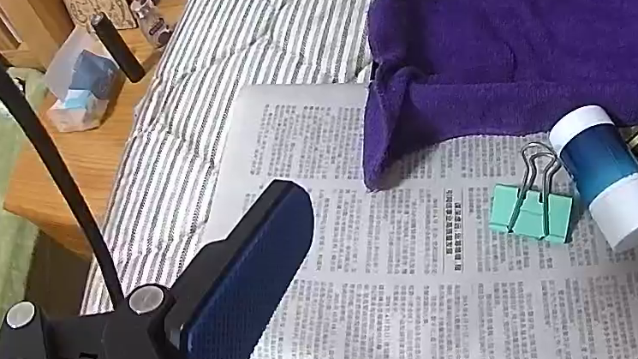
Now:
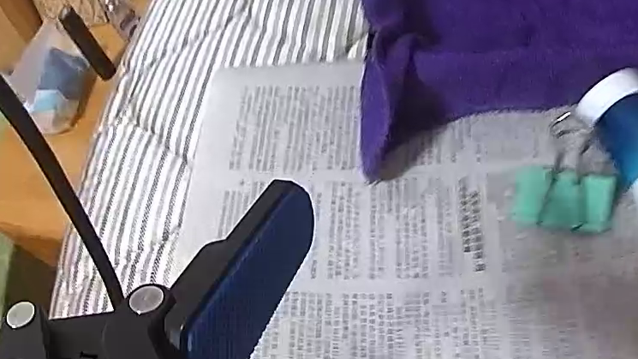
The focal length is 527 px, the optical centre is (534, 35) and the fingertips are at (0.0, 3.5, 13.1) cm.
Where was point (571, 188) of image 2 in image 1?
[537, 205]
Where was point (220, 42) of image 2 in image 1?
[244, 61]
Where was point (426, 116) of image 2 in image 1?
[419, 138]
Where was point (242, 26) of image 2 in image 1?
[265, 48]
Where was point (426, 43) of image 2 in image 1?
[422, 75]
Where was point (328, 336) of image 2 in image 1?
[328, 318]
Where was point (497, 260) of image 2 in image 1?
[473, 262]
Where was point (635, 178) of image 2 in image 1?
[591, 200]
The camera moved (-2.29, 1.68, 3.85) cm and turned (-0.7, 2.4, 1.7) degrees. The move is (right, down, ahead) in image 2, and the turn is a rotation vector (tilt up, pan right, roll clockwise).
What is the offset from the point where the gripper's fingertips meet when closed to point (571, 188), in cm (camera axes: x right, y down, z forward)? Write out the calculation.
In image 1: (537, 205)
Lens distortion: small
Without the rotation = (537, 205) rotated by (0.7, -2.4, -1.7) degrees = (520, 198)
Disparity in x = 520 - 571 = -51 px
Pixels from centre = 520 - 534 = -14 px
Depth = (focal length * move right - pixels from centre * move ahead) / disparity = (527 * (-2.29) - (-14) * 3.85) / (-51) = (-1206.83 - (-53.9)) / (-51) = -1152.93 / (-51) = 22.6 cm
Right of the camera ≈ 1.6 cm
Down from the camera ≈ 6.8 cm
From the fingertips = (right, down, depth) - fingertips = (1.6, 6.8, 22.6) - (0.0, 3.5, 13.1) = (1.6, 3.3, 9.5) cm
If I closed now, would that point be between the fingertips? no
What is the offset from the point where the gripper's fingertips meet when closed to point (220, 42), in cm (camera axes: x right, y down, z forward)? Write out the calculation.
In image 1: (244, 61)
Lens distortion: too large to triangulate
Depth ≈ 30.0 cm
Right of the camera ≈ -20.5 cm
Down from the camera ≈ 0.4 cm
From the fingertips = (right, down, depth) - fingertips = (-20.5, 0.4, 30.0) - (0.0, 3.5, 13.1) = (-20.5, -3.1, 16.9) cm
If I closed now, would that point be between the fingertips? no
